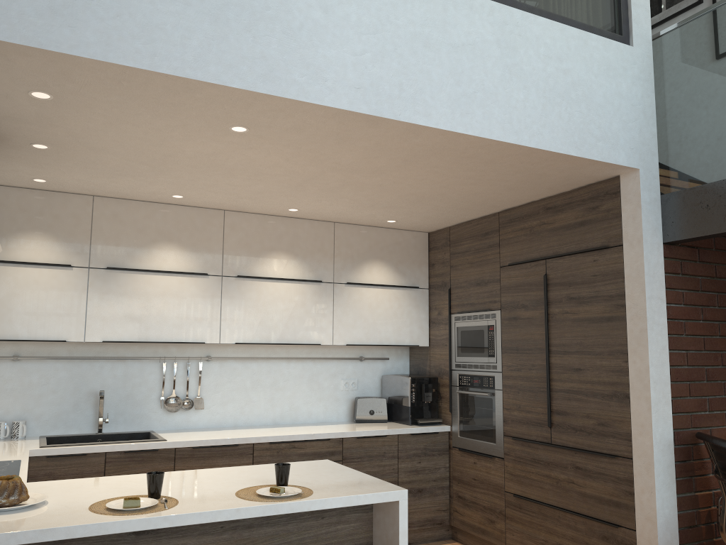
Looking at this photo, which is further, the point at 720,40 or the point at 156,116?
the point at 720,40

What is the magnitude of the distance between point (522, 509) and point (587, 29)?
9.58 feet

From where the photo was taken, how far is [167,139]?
2996 mm

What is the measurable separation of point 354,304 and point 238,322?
929 mm

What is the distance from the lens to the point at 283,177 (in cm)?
363

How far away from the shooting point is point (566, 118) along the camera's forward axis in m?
3.20

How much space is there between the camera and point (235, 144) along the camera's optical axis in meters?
3.06

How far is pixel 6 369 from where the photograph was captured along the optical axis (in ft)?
13.2

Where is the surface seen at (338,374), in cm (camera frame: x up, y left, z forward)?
(-82, 20, 508)

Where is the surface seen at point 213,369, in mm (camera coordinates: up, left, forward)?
(-713, 1099, 4630)

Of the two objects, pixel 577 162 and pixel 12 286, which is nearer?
pixel 577 162

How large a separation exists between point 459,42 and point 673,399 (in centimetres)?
216

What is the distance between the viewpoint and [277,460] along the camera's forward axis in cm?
418

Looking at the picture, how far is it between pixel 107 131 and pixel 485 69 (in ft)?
5.87

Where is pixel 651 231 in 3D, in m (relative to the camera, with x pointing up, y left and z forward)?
(0.22, -1.56, 3.41)

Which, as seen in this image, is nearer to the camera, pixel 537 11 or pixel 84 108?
pixel 84 108

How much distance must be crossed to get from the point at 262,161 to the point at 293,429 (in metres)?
2.08

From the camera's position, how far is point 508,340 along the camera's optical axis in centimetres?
428

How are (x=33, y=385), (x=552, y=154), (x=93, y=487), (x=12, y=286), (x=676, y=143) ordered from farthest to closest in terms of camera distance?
(x=33, y=385) → (x=12, y=286) → (x=676, y=143) → (x=552, y=154) → (x=93, y=487)

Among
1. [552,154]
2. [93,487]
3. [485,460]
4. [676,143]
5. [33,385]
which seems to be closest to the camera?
[93,487]

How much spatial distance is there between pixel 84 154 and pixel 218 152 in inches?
27.8

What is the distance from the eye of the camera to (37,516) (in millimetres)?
2092

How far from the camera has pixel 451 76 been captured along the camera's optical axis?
9.48 ft
